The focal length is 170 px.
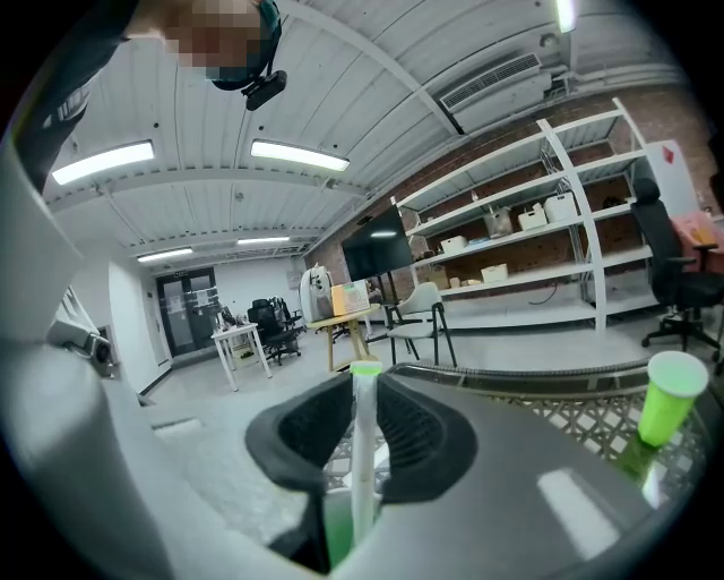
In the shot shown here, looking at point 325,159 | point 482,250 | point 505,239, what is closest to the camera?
point 505,239

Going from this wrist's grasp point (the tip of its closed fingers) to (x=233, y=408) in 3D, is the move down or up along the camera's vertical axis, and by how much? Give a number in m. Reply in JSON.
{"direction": "down", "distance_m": 1.214}

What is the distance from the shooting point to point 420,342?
2.10 meters

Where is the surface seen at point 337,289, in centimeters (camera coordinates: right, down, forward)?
(-18.0, -0.1, 121.0)

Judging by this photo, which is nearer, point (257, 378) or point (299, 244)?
point (257, 378)

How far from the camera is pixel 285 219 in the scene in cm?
369.2

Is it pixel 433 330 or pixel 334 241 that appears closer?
pixel 433 330

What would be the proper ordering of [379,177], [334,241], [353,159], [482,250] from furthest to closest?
1. [334,241]
2. [379,177]
3. [353,159]
4. [482,250]

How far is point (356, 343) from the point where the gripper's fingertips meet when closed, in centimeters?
114.2

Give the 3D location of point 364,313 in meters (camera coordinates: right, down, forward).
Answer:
(0.013, 0.157, 1.123)

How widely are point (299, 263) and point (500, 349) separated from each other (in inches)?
231.06

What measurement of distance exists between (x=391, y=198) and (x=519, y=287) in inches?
82.31

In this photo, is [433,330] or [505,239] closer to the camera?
[433,330]

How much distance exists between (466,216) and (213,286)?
638.7 cm

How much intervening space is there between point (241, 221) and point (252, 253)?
1.83m

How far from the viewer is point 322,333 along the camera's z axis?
4.27 metres

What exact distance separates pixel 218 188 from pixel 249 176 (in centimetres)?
68.9

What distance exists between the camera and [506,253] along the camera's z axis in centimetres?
179.9

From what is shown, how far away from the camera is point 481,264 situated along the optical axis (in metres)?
2.07

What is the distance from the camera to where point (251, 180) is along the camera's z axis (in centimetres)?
188.1

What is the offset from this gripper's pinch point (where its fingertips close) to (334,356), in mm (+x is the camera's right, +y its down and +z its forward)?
(-428, 964, 2382)

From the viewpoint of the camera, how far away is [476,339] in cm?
168.9

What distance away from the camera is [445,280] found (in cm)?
198.7

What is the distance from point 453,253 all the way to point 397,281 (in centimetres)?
152.6

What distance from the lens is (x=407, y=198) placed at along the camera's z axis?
80.69 inches

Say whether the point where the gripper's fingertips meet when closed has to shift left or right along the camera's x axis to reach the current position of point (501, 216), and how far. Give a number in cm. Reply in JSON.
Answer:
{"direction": "right", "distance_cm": 136.2}

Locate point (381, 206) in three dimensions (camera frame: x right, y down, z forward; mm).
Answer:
(375, -1637, 3176)
